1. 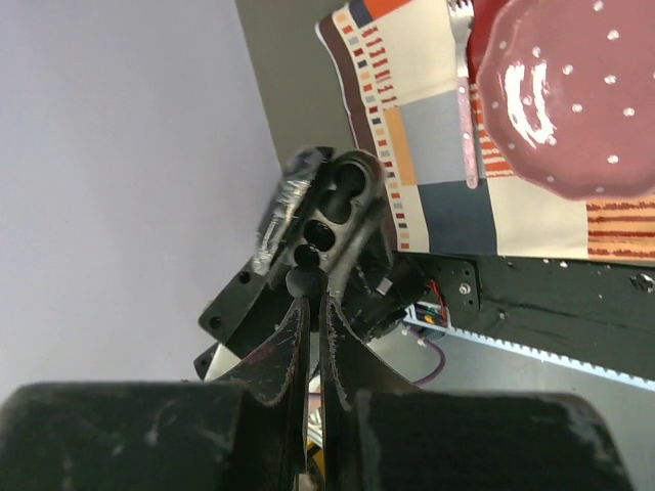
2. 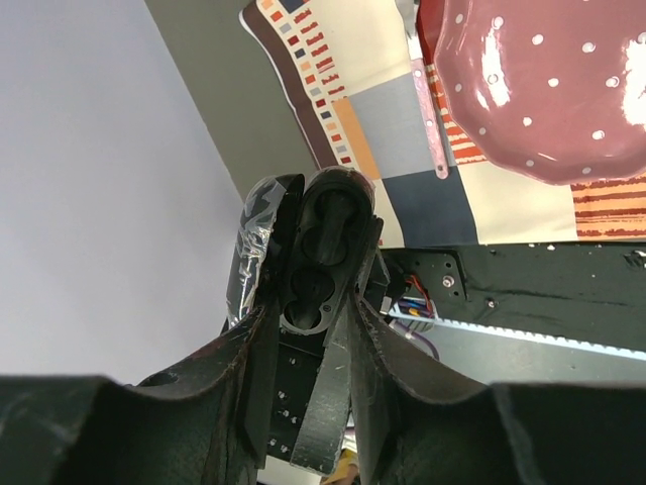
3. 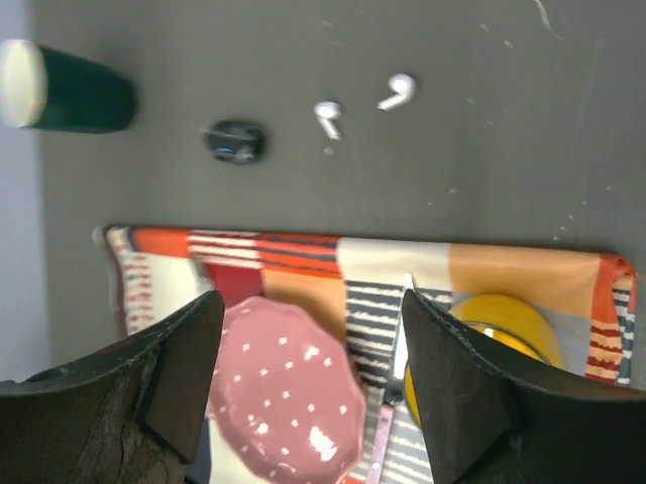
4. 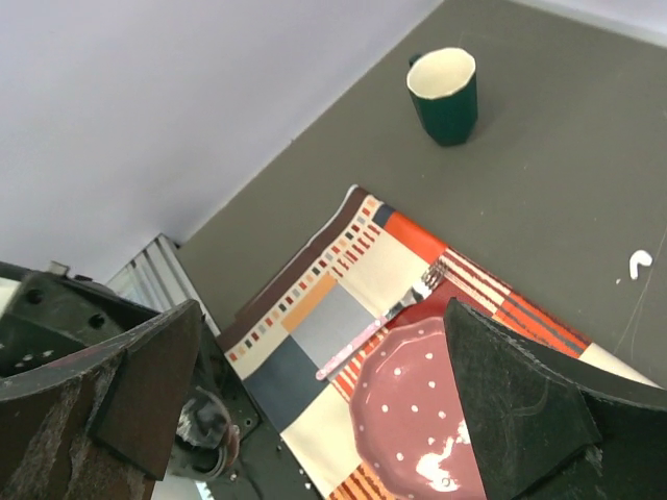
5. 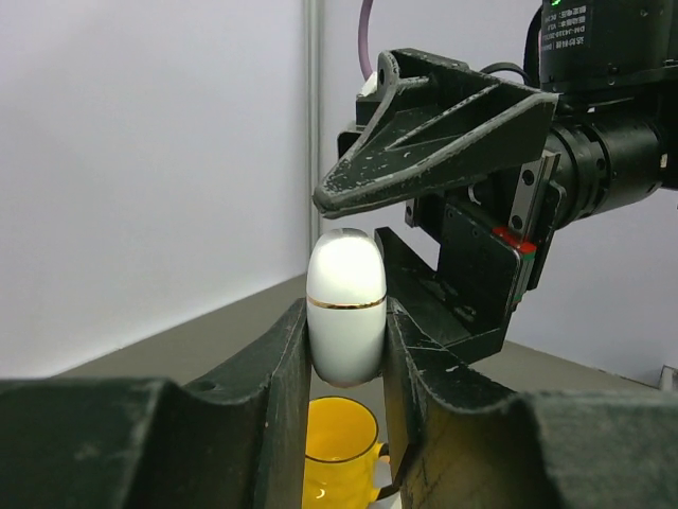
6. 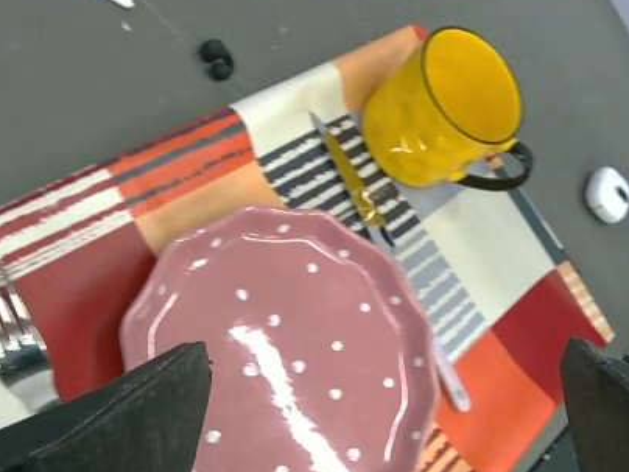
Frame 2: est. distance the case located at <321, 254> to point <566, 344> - 396 mm
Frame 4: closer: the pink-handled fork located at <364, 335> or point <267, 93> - The pink-handled fork located at <364, 335>
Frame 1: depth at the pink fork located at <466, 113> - 409 mm
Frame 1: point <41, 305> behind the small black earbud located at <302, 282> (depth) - 392 mm
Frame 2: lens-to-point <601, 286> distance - 360 mm
